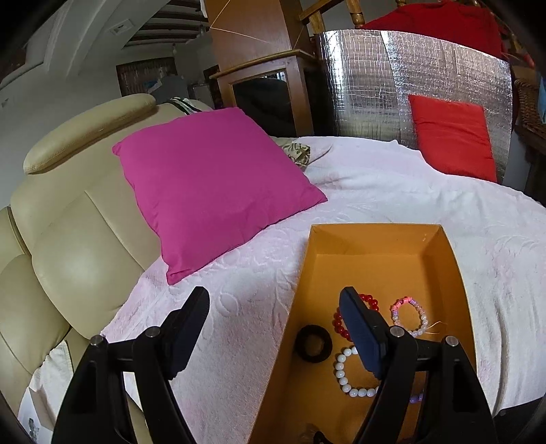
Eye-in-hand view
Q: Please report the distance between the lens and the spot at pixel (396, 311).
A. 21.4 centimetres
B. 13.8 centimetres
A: A. 21.4 centimetres
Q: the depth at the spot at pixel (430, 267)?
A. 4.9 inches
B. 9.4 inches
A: B. 9.4 inches
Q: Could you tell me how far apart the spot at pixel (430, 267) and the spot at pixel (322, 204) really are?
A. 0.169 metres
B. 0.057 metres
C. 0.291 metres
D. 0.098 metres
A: C. 0.291 metres
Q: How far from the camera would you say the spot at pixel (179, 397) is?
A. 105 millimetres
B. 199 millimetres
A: B. 199 millimetres
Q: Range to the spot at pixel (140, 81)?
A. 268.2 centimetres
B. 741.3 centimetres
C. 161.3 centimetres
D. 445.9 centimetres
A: A. 268.2 centimetres
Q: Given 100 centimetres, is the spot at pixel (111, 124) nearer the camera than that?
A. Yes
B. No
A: A. Yes
